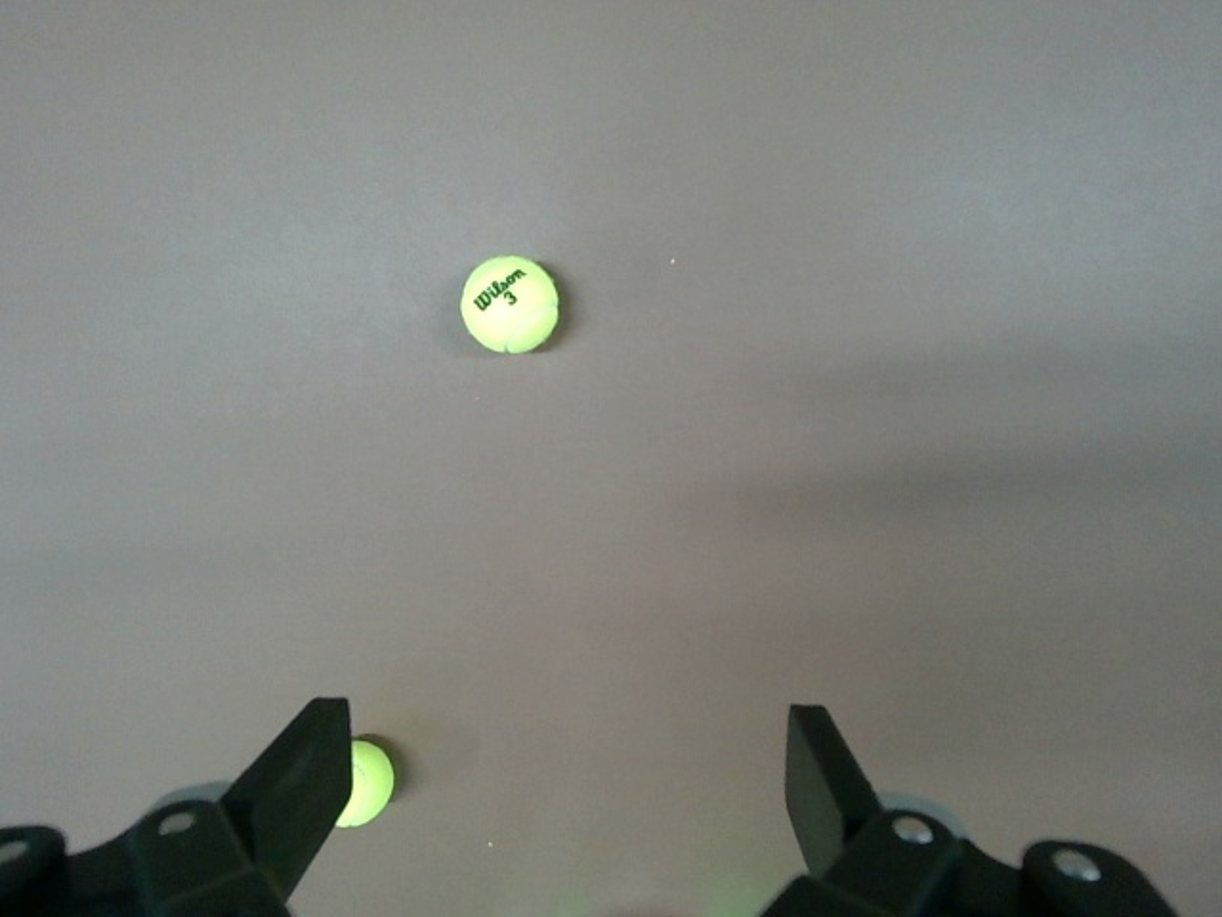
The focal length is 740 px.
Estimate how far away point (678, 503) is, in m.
0.591
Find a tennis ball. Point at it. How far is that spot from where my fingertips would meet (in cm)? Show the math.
Where the fingertips would meet: pixel (570, 746), depth ≈ 16.4 cm
Tennis ball: pixel (510, 300), depth ≈ 50.1 cm
Forward = object depth - fingertip depth = 50.1 - 16.4 = 33.7 cm
Right of the fingertips ≈ -6.2 cm
Down from the fingertips ≈ -17.4 cm
Total distance = sqrt(forward^2 + right^2 + down^2) = sqrt(33.7^2 + (-6.2)^2 + (-17.4)^2) = 38.4 cm
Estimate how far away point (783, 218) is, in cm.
54.4
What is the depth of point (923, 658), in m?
0.610
